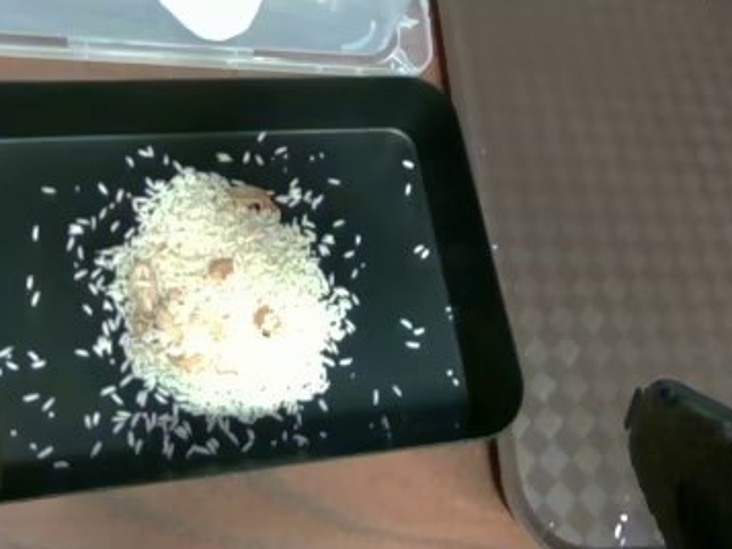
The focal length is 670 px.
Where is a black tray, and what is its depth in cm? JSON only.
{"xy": [5, 140], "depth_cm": 34.5}
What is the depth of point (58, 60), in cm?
37.1
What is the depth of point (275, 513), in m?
0.295
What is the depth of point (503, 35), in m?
0.437
